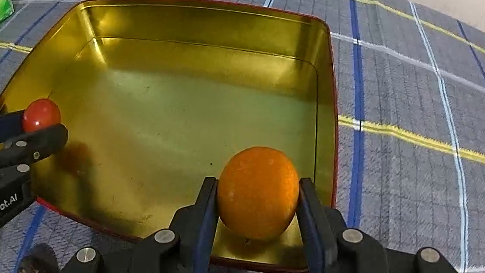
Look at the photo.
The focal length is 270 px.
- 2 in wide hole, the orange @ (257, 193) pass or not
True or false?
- true
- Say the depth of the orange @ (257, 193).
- 9.9 cm
